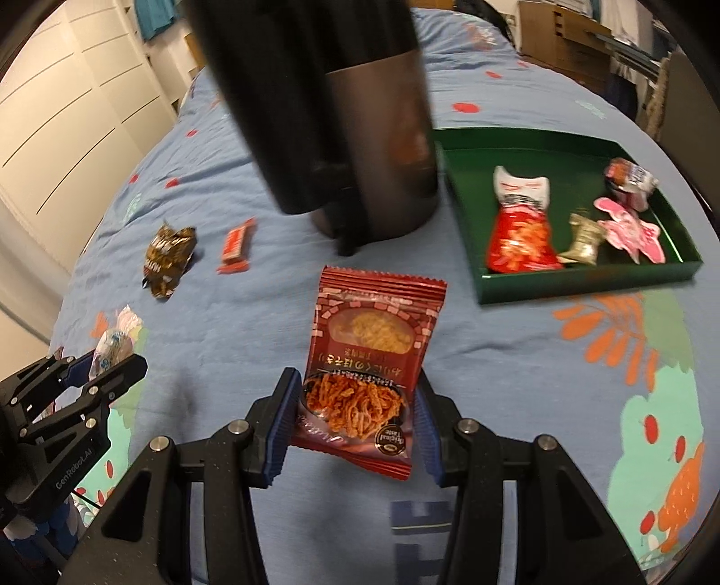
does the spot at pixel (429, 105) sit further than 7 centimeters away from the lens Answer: Yes
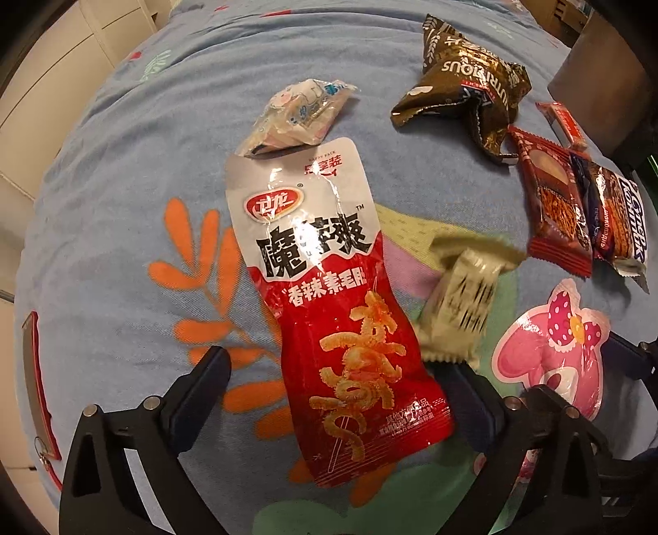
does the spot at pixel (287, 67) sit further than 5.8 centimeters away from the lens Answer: Yes
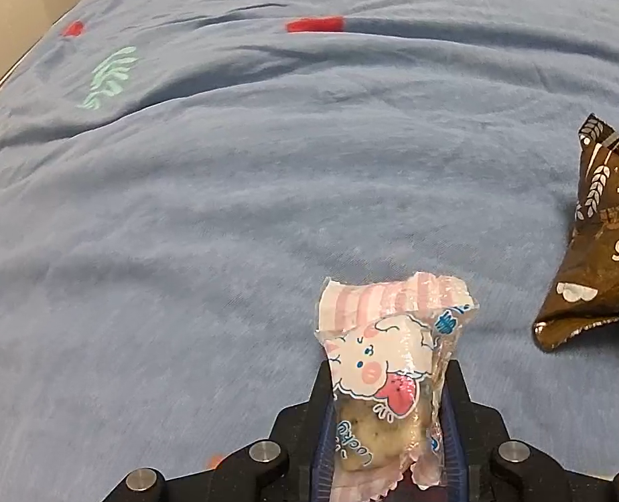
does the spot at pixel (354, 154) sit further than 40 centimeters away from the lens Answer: No
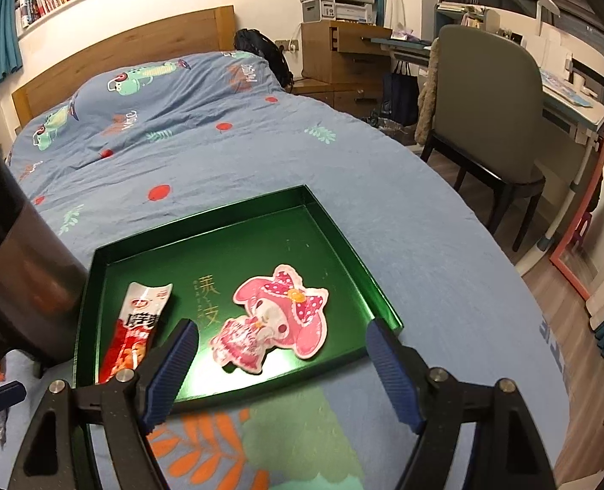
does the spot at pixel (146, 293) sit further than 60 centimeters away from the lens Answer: No
